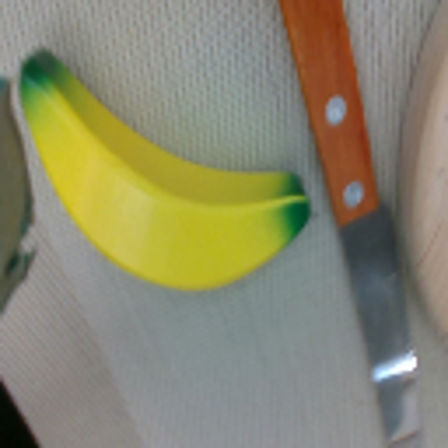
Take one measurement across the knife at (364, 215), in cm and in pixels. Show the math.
Actual span ≈ 1.8 cm
Opposite edges: (337, 222), (388, 210)
Apparent span = √((388 − 337)² + (222 − 210)²) = 52 px
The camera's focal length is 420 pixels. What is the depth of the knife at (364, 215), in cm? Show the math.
Distance from the camera = focal length × actual span / apparent span = 420 × 1.8 / 52 = 14.5 cm
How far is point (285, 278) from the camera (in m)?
0.157
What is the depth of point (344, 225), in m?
0.147
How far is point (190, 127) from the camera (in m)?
0.142
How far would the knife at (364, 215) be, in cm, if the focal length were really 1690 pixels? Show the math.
Distance from the camera = focal length × actual span / apparent span = 1690 × 1.8 / 52 = 58.5 cm
